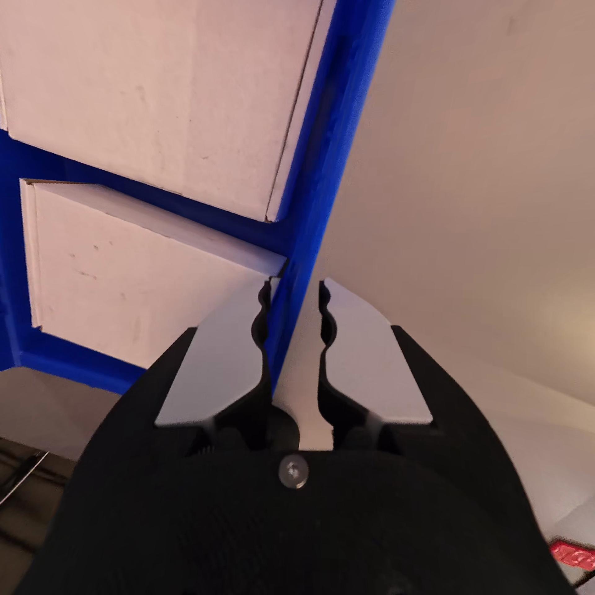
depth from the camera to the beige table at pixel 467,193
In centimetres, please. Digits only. 17.2
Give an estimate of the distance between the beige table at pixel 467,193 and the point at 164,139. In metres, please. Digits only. 0.190
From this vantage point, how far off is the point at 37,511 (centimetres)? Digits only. 32.7
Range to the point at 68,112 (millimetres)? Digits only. 127
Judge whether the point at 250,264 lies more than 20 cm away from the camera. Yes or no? no
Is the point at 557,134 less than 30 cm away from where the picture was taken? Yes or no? yes
